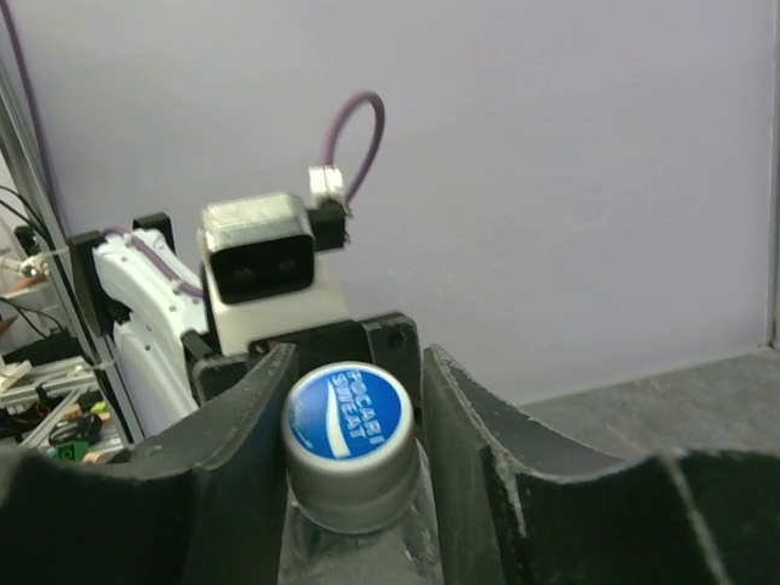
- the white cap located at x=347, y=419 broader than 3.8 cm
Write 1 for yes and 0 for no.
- 0
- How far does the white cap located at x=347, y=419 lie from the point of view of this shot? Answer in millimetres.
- Close to 110 mm.
